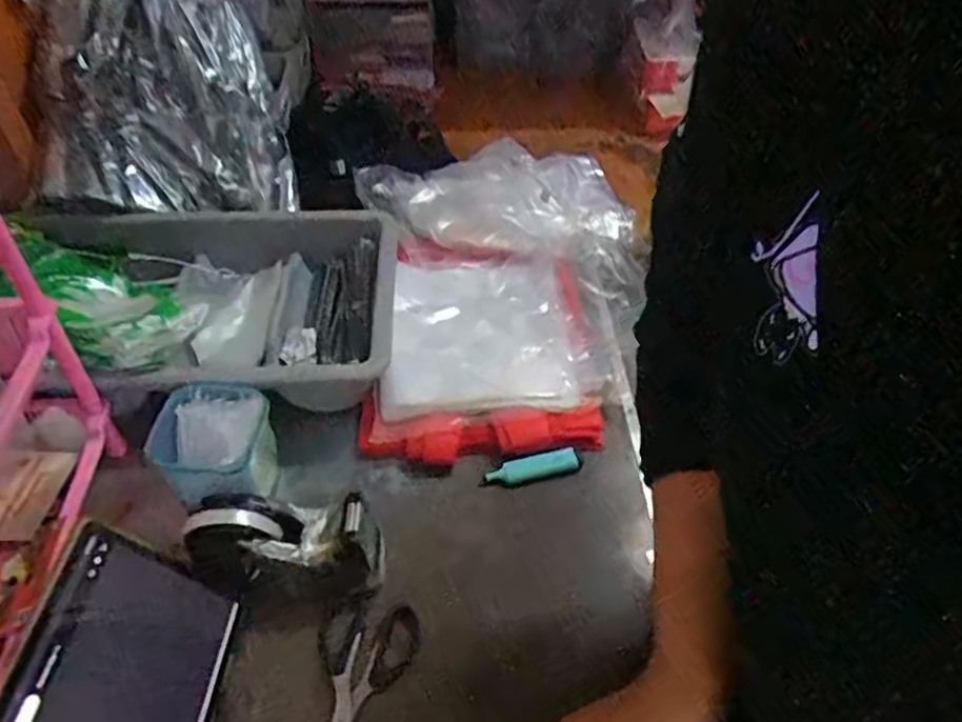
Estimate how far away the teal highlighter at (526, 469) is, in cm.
71.9
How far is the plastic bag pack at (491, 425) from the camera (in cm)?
82.7
